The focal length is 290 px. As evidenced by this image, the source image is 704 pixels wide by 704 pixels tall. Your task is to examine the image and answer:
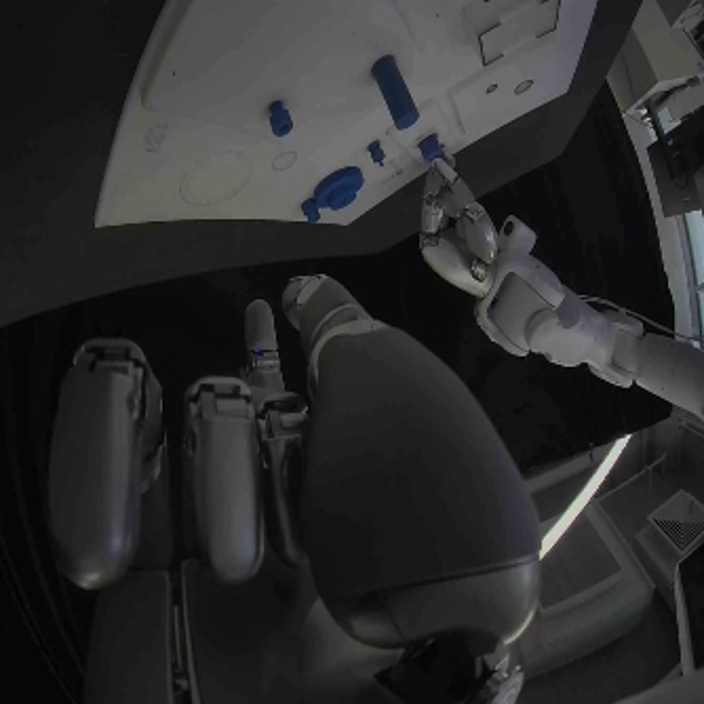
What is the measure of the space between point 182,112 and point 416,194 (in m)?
0.440

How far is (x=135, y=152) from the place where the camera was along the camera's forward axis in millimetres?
124

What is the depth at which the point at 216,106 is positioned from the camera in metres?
0.119

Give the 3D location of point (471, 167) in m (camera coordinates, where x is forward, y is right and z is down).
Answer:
(0.447, 0.216, -0.262)

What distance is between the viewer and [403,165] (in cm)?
33.4

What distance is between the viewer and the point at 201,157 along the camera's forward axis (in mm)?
163

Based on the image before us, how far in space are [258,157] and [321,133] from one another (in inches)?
2.06

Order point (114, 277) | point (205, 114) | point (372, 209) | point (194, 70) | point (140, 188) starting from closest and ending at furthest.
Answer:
point (194, 70) → point (205, 114) → point (140, 188) → point (114, 277) → point (372, 209)

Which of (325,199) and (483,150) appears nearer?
(325,199)

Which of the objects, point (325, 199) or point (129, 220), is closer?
point (129, 220)

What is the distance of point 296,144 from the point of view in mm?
202

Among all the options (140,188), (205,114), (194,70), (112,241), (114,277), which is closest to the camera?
(194,70)

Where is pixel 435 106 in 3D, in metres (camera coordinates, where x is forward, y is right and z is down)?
(0.229, 0.083, -0.187)

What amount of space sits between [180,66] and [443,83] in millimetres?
211

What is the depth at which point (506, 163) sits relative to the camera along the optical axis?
500mm

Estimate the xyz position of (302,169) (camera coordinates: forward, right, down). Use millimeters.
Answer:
(249, -45, -141)

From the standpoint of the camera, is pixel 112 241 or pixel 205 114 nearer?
pixel 205 114

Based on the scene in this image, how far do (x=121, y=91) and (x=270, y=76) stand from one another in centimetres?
8.1

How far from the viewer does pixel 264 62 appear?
0.362ft

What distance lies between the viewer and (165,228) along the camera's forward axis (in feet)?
0.711

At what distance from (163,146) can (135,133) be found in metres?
0.022

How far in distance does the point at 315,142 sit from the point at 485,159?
0.372 meters

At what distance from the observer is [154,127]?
0.388 feet
